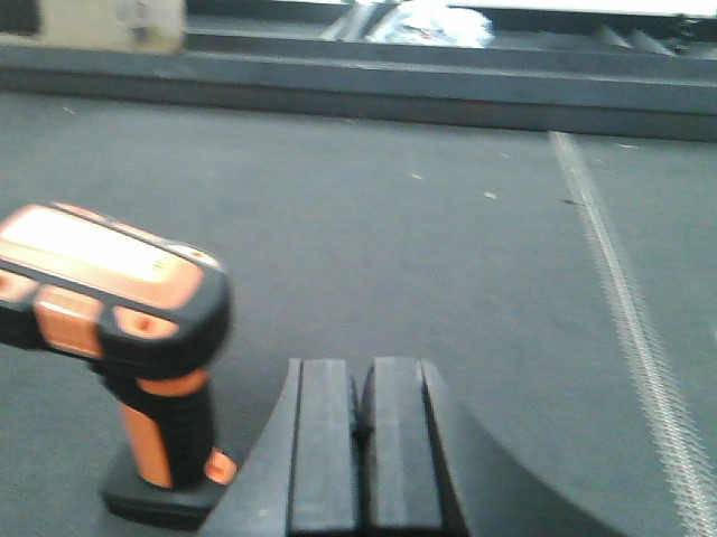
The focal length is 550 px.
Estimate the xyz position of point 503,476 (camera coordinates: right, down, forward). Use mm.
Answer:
(21, 32, 79)

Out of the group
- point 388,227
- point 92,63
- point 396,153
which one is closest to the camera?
point 388,227

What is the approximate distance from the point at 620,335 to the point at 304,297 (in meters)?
0.264

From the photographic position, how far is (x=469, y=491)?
0.244ft

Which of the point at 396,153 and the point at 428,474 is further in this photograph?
the point at 396,153

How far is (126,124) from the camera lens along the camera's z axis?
2.640ft

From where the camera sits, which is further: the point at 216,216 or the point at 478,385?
the point at 216,216

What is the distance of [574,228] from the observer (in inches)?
23.36

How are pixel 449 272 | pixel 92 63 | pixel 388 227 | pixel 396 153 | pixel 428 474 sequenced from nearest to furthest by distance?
pixel 428 474
pixel 449 272
pixel 388 227
pixel 396 153
pixel 92 63

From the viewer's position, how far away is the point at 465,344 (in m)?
0.447

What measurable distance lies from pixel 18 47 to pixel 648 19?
1621 millimetres

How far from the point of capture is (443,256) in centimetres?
54.7

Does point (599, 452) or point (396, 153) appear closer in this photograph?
point (599, 452)

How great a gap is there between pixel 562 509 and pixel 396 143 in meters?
0.723

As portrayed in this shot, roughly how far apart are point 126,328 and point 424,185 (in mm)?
490

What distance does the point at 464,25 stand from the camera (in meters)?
1.436

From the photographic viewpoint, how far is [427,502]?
0.079 meters

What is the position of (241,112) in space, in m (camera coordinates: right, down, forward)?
(-0.172, -0.213, 0.859)

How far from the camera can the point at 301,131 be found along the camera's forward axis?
31.44 inches

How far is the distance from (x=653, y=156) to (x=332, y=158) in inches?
16.73

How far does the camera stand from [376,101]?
827mm

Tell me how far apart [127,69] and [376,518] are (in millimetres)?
910

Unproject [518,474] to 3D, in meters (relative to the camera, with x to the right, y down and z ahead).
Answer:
(0.023, 0.031, 0.079)
